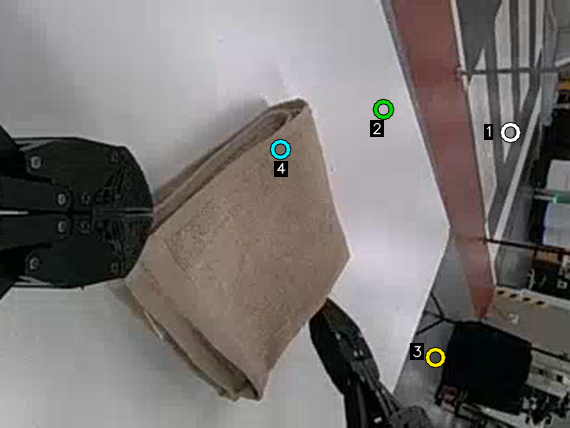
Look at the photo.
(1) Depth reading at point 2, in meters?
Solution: Around 0.52 metres.
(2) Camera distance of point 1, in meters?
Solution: Around 5.22 metres.
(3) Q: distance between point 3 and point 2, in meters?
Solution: Around 3.97 metres.
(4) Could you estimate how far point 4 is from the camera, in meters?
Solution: Around 0.31 metres.
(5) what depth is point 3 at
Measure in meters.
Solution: Around 3.89 metres.
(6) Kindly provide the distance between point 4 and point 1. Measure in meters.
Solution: Around 5.88 metres.
